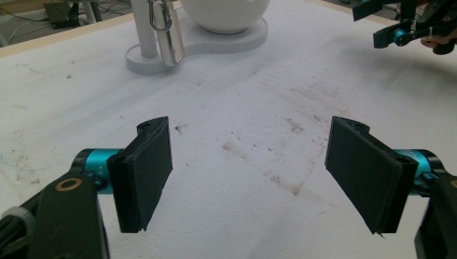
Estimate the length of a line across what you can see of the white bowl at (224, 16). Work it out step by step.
Actual size ≈ 10.0 cm
Opposite edges: (190, 16), (261, 16)
Apparent size = 261 - 190 = 71 px
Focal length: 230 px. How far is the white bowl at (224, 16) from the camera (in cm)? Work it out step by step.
Distance = focal length × actual size / apparent size = 230 × 10.0 / 71 = 32.4 cm
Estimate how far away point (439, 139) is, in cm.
24.0
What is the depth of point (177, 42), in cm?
26.4
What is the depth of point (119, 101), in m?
0.243
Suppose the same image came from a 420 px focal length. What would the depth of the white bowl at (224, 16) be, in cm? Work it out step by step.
Distance = focal length × actual size / apparent size = 420 × 10.0 / 71 = 59.2 cm
